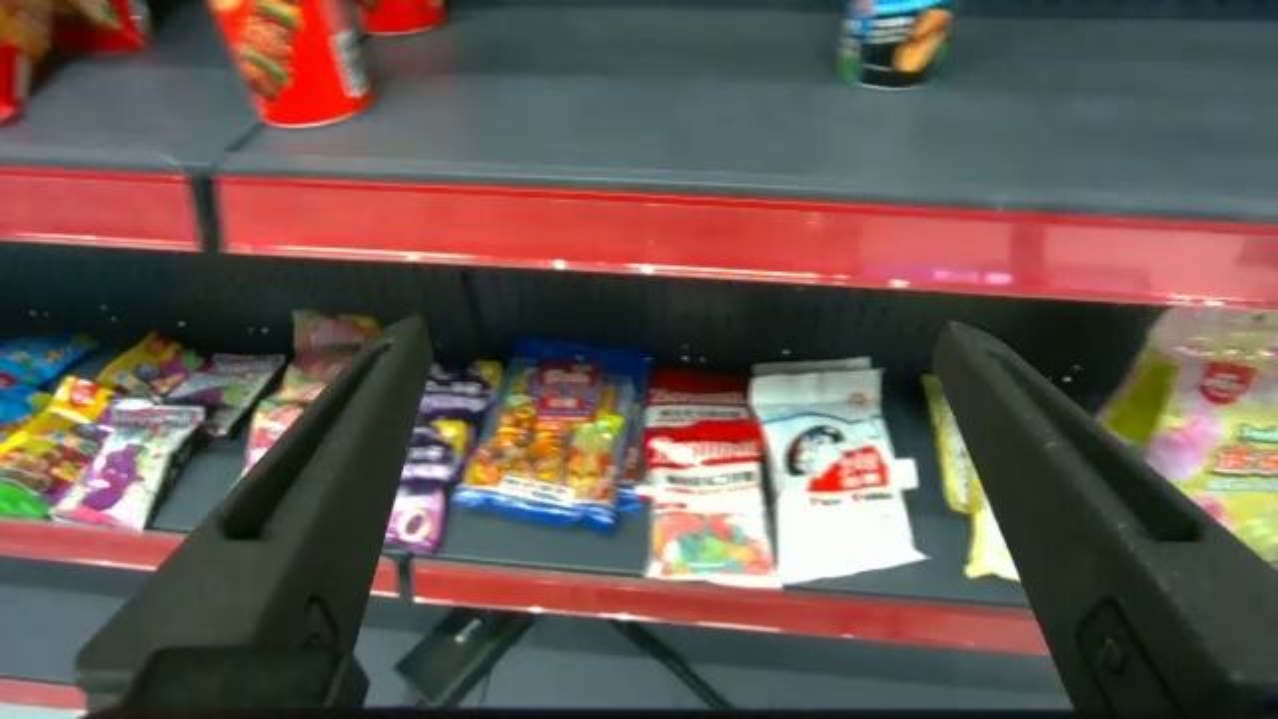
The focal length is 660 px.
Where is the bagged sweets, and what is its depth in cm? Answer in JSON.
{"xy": [779, 490], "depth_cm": 65.5}
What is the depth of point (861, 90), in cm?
41.6
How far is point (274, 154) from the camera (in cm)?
35.7
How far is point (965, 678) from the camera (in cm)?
94.2
